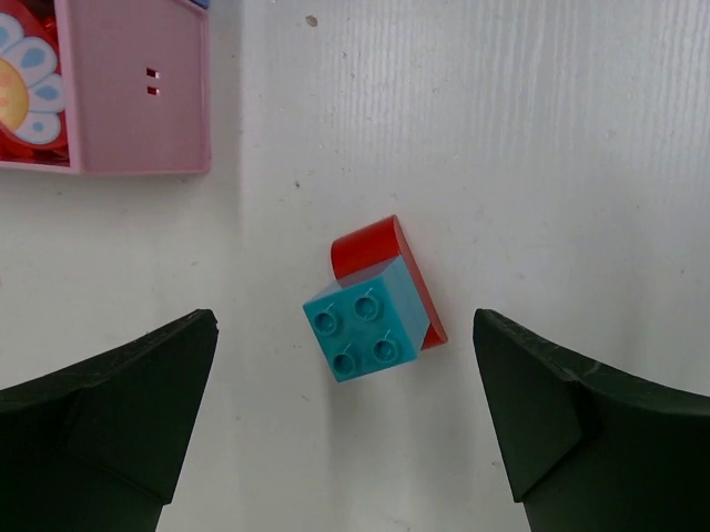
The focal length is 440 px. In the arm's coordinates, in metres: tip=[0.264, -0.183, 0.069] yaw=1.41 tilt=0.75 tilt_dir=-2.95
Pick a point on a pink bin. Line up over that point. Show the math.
Pink bin: at (127, 89)
Spot straight below the gripper: (341, 319)
Offset right in the picture ~ -0.084 m
Offset up in the picture ~ 0.082 m
Picture right, in the arm's axes = (cos(yaw), sin(yaw)) = (cos(1.41), sin(1.41)) = (0.160, 0.987)
Picture up, in the arm's axes = (-sin(yaw), cos(yaw)) = (-0.987, 0.160)
Move = offset right * picture right + offset up * picture up = -0.084 * (0.160, 0.987) + 0.082 * (-0.987, 0.160) = (-0.094, -0.070) m
New position = tip + move = (0.264, -0.183) + (-0.094, -0.070) = (0.170, -0.253) m
Distance to move = sqrt((-0.094)**2 + (-0.070)**2) = 0.117 m
Lined up before the move (within 0.02 m)? 0.117 >= 0.02, so no
